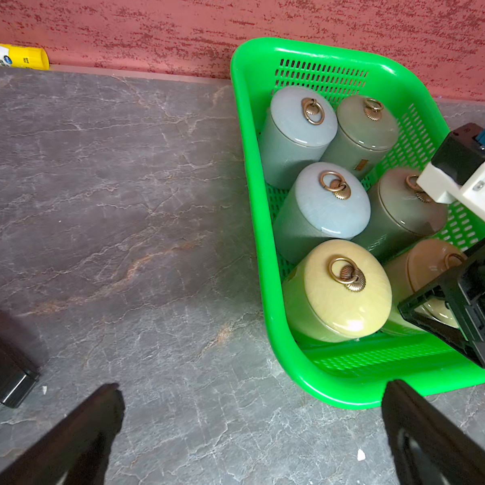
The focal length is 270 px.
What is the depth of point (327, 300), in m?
0.21
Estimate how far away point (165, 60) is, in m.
0.42
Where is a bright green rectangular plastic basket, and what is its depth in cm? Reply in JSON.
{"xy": [434, 371], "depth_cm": 20.8}
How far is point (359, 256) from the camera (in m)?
0.24
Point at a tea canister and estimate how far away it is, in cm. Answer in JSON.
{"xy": [300, 125], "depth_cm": 28.6}
